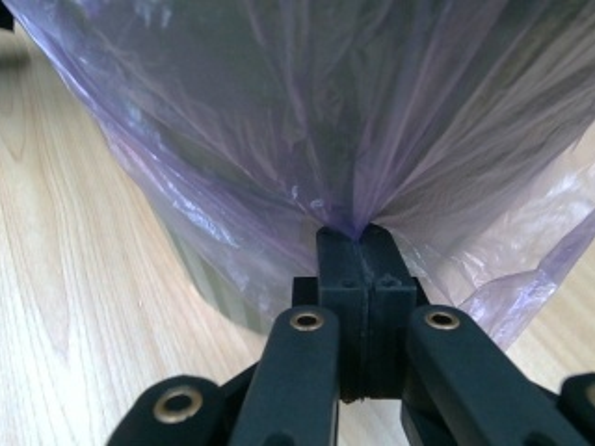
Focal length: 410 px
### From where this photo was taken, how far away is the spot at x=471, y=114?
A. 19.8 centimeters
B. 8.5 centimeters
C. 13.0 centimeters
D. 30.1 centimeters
B

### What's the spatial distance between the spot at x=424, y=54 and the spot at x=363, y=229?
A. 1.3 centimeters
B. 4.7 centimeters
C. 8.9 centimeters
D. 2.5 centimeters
B

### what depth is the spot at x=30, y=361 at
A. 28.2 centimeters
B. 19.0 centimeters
B

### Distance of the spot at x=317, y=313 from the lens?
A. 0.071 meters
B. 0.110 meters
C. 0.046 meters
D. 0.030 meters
A

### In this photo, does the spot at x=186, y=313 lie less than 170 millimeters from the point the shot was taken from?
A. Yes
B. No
B

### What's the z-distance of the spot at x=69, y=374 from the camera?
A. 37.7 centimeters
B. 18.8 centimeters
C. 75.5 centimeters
B

